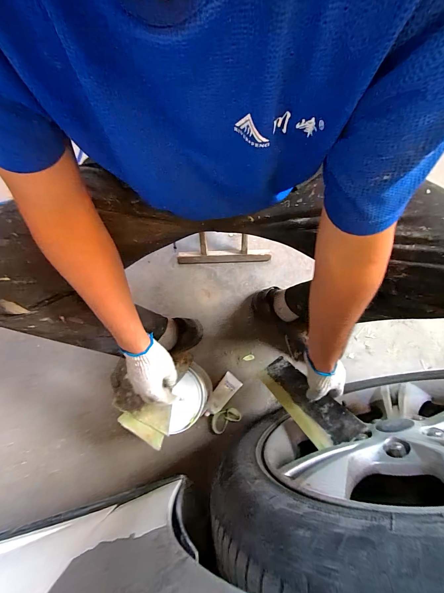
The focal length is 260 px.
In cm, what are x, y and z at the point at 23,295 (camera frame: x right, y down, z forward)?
(-29.1, -0.1, 38.5)

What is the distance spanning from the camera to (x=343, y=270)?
321mm

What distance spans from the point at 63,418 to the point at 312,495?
702mm

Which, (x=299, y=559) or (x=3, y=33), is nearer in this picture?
(x=3, y=33)

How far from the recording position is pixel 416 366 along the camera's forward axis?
762 mm

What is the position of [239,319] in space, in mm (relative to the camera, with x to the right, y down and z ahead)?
(51, 67, 784)

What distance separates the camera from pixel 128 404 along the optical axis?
594 millimetres

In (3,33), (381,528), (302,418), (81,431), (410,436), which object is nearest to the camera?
(3,33)

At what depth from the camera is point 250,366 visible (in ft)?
2.459

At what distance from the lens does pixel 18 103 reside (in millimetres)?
212

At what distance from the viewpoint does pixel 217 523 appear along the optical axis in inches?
13.31

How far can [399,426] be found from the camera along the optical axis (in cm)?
42.9

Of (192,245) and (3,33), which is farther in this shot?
(192,245)

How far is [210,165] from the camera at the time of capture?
28.8 cm

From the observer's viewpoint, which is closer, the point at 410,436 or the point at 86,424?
the point at 410,436

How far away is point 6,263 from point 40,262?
39mm

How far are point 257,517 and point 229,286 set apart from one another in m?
0.584

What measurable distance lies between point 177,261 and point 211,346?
279mm

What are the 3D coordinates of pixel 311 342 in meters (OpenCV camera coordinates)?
(0.156, 0.081, 0.462)

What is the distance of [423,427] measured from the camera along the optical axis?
41.3 cm

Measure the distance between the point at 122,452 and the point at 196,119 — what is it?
78.3 cm

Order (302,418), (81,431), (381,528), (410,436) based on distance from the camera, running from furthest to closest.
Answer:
1. (81,431)
2. (302,418)
3. (410,436)
4. (381,528)

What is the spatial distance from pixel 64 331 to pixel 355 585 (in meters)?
0.493
